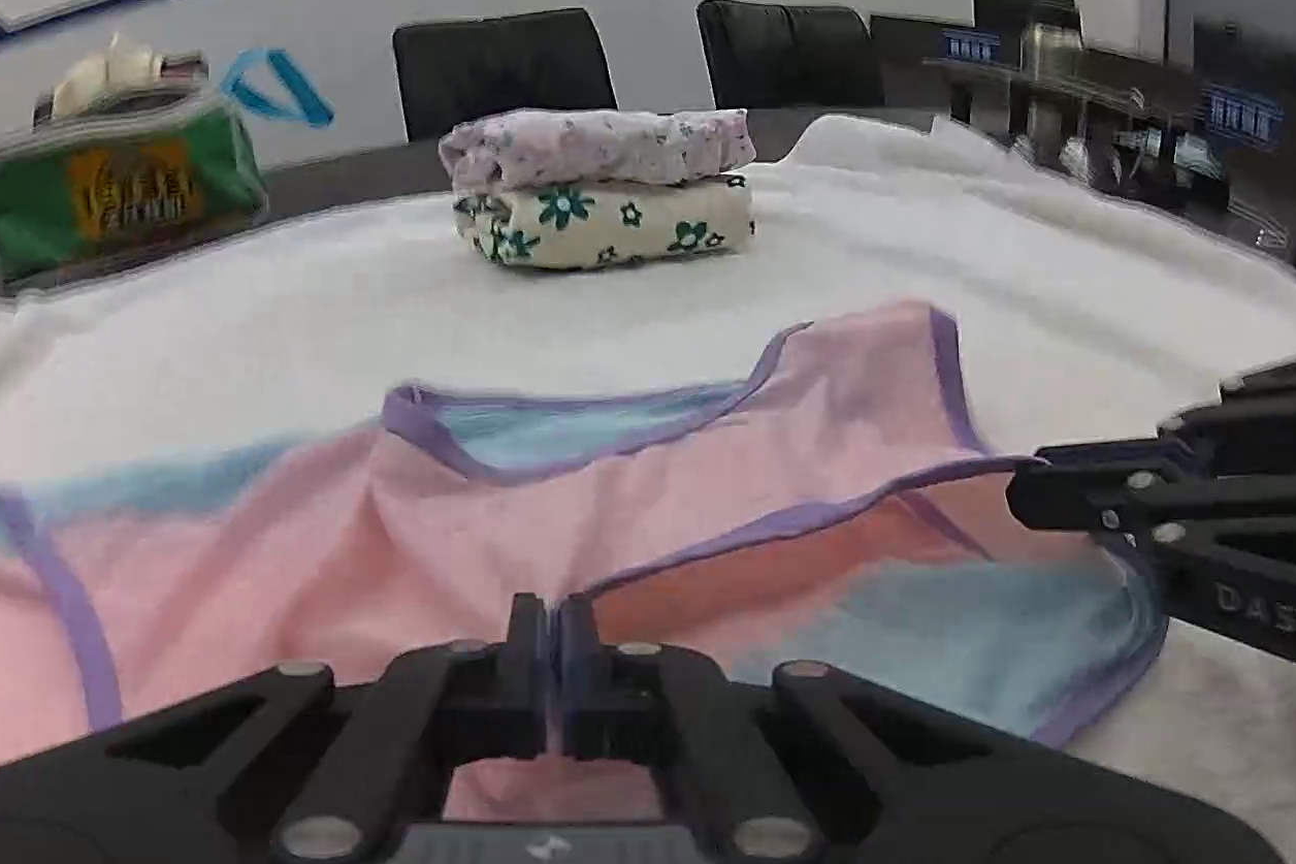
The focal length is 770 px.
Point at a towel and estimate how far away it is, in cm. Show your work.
Pixel: (563, 226)
Endpoints: (602, 183), (607, 267)
Apparent span = √((607 − 602)² + (267 − 183)²) = 84 px
Real span ≈ 5.1 cm
Distance = focal length × real span ÷ apparent span = 770 × 5.1 ÷ 84 = 46.7 cm
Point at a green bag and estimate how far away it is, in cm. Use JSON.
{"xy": [94, 185], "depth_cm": 58.1}
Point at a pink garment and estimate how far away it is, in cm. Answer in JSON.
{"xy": [375, 543], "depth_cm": 23.4}
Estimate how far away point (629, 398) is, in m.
0.318
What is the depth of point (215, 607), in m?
0.218
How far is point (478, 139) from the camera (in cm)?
44.9
